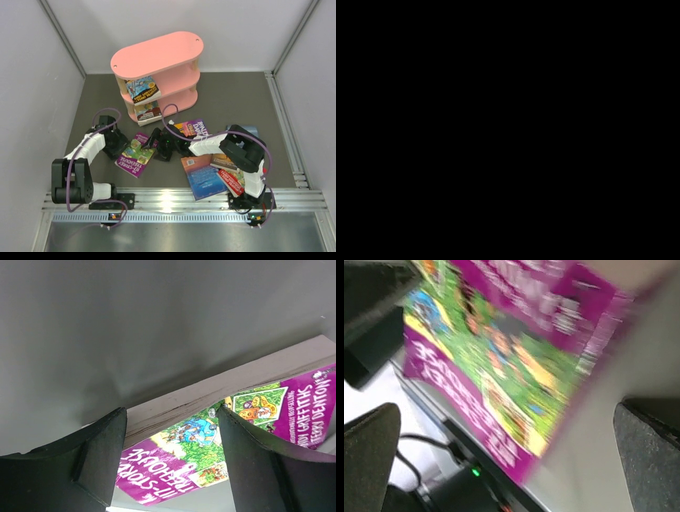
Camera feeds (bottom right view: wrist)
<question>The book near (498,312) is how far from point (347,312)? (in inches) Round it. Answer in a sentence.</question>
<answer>Measured point to point, point (347,312) and the book near (498,312) are 3 inches apart.</answer>
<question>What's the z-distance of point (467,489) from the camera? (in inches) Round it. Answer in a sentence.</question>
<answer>Point (467,489) appears at a camera distance of 14 inches.</answer>
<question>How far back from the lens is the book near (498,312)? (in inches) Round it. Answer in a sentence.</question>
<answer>The book near (498,312) lies at roughly 6 inches from the camera.</answer>
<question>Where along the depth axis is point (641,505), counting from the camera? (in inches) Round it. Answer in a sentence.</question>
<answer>The distance from the camera to point (641,505) is 5 inches.</answer>
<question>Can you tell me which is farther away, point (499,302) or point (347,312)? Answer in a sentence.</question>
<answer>In terms of distance to the camera, between point (499,302) and point (347,312) the larger belongs to point (347,312).</answer>
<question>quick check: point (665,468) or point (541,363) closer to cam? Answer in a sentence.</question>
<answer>Between point (665,468) and point (541,363), the lens is nearest to point (665,468).</answer>
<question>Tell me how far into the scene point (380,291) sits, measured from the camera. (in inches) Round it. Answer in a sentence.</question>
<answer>In this image, the depth of point (380,291) is roughly 7 inches.</answer>
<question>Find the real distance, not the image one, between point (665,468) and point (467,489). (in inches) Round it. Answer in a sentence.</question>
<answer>distance from point (665,468) to point (467,489) is roughly 11 inches</answer>
